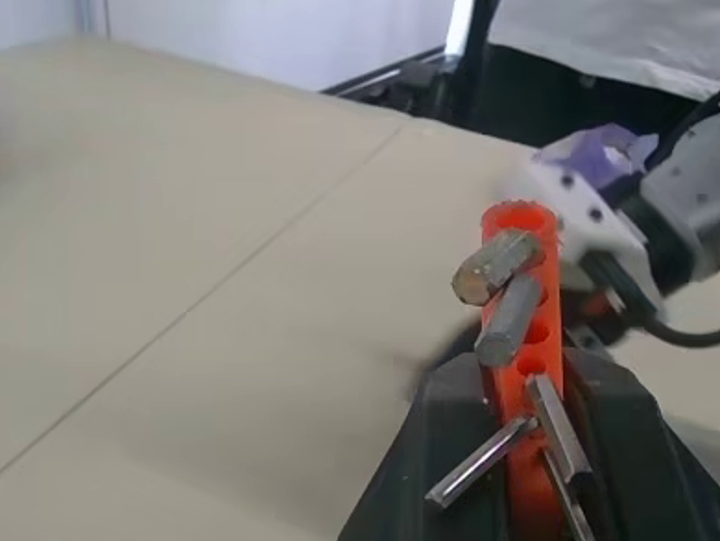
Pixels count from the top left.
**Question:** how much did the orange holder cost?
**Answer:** i can't tell its price from a photo.

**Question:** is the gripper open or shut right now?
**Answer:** closed on the orange piece

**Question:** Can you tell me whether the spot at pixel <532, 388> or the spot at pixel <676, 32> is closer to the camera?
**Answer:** the spot at pixel <532, 388>

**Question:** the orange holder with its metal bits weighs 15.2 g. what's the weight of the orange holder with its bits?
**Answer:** 15.2 g

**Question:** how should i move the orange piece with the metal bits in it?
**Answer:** keep it upright and move it slowly so the metal bits don't slip out.

